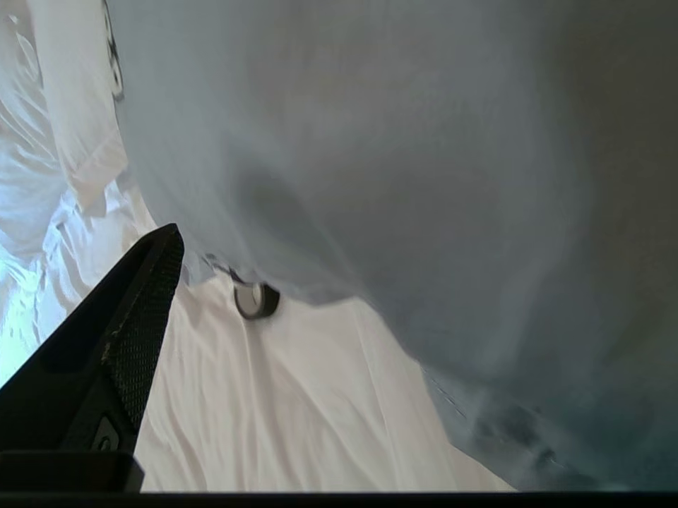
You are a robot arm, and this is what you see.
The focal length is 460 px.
Judging from the image, how far is the surface at (207,439) from the surface at (383,429) (cm)?
24.9 centimetres
How far do you reckon the surface at (304,456) is from the surface at (230,362) (cm)?
14.4 centimetres
How far off is the surface at (207,439) from whoever took this picture (cm)?
50.2 centimetres
